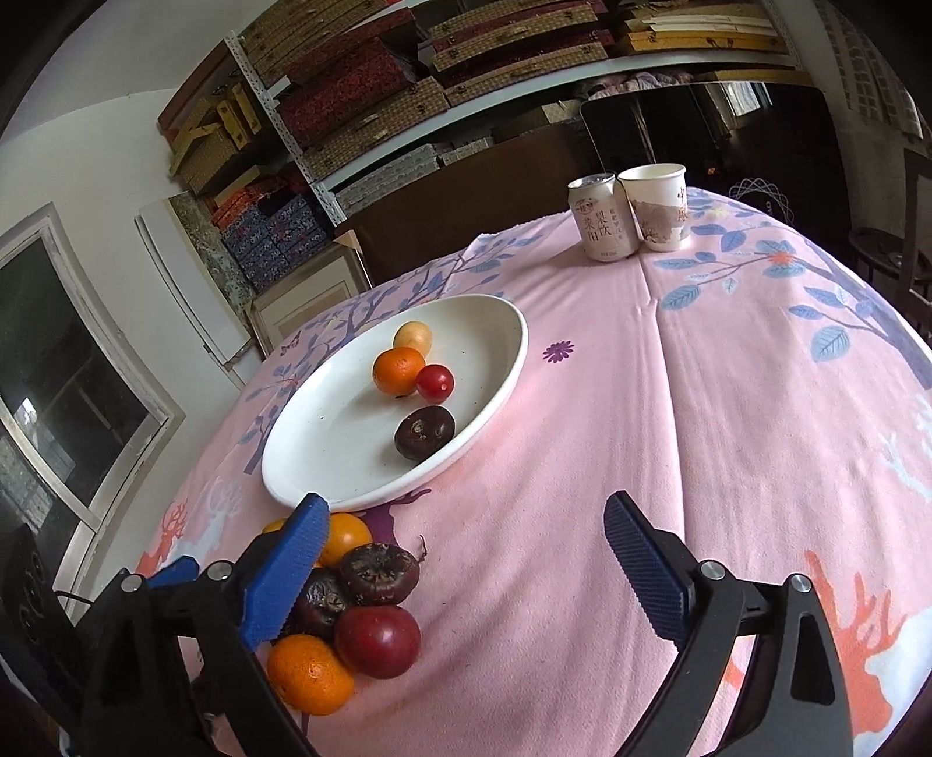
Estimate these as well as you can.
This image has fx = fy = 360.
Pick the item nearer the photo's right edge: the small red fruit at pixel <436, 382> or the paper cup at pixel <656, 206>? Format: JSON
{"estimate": "the paper cup"}

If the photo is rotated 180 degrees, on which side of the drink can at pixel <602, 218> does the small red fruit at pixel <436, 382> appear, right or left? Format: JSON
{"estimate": "right"}

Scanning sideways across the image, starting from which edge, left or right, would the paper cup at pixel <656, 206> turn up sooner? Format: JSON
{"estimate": "right"}

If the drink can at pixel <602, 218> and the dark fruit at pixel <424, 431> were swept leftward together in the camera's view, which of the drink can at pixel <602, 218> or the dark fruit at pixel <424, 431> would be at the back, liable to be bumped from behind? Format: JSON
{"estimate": "the drink can"}

